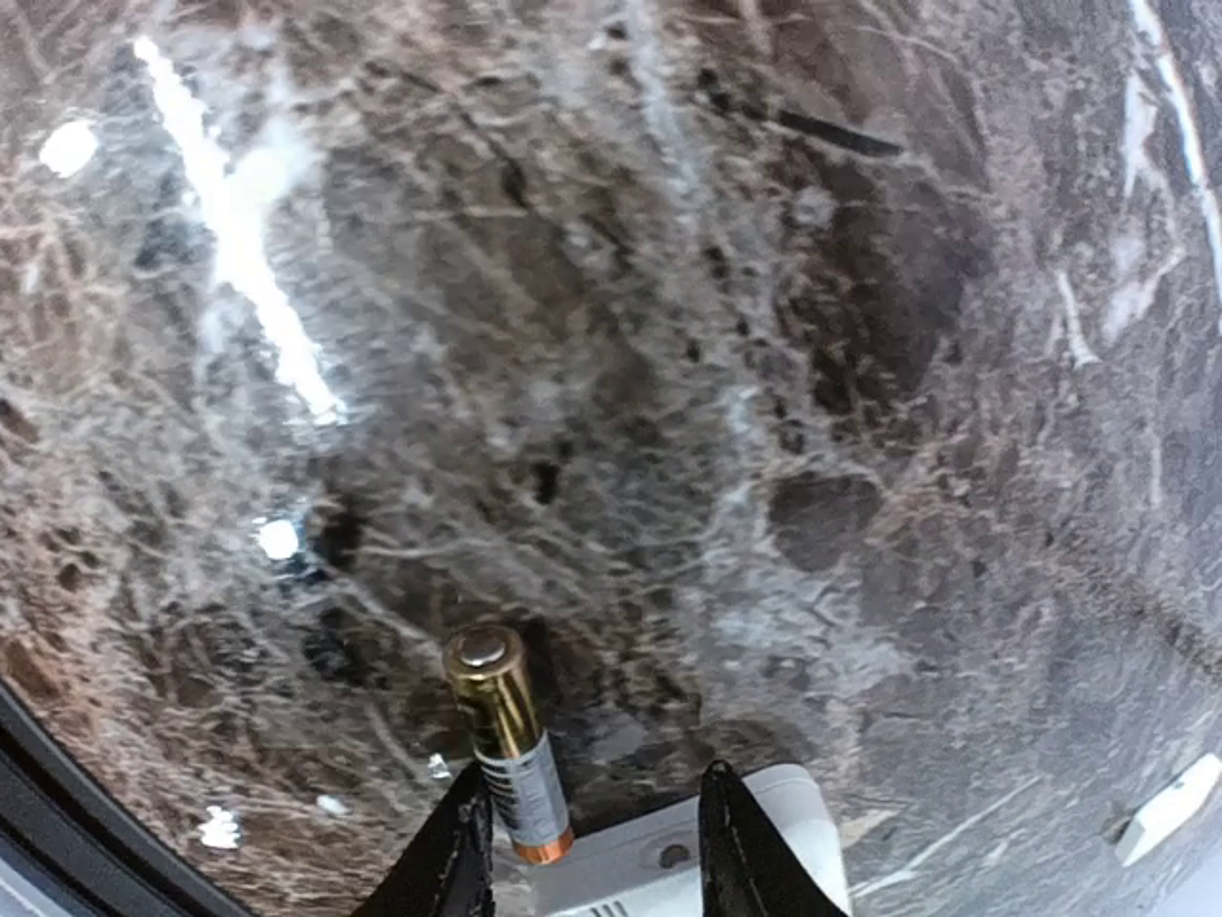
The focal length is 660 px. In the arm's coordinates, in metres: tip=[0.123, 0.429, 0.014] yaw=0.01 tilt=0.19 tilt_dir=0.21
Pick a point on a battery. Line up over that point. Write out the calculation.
Battery: at (485, 654)
Where the gripper would land: (591, 775)
Offset right in the picture: about -0.014 m
Offset up in the picture: about 0.030 m
Picture right, in the arm's axes = (cos(yaw), sin(yaw)) = (cos(0.01), sin(0.01)) = (1.000, 0.010)
Picture up, in the arm's axes = (-sin(yaw), cos(yaw)) = (-0.010, 1.000)
Move = offset right * picture right + offset up * picture up = -0.014 * (1.000, 0.010) + 0.030 * (-0.010, 1.000) = (-0.014, 0.030) m
Goal = tip + move = (0.123, 0.429) + (-0.014, 0.030) = (0.109, 0.459) m
Distance to move = sqrt((-0.014)^2 + 0.030^2) = 0.033 m
Lined up to begin with (within 0.02 m)? 0.033 >= 0.02, so no
